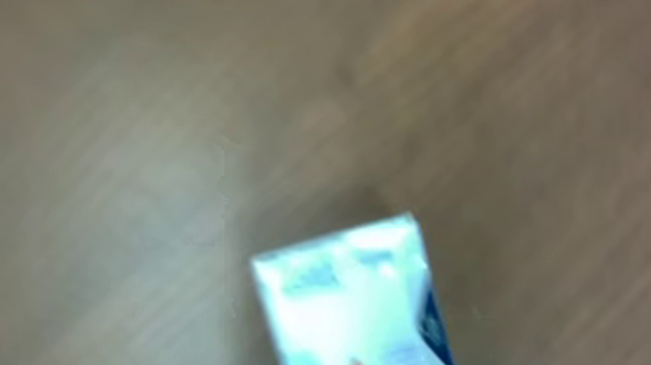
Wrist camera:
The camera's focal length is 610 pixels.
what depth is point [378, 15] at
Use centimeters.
35.0 centimeters
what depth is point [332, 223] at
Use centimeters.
33.5 centimeters
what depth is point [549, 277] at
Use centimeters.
34.2 centimeters
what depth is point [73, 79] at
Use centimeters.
33.1 centimeters
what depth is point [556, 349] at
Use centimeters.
33.8 centimeters
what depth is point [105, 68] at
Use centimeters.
33.3 centimeters
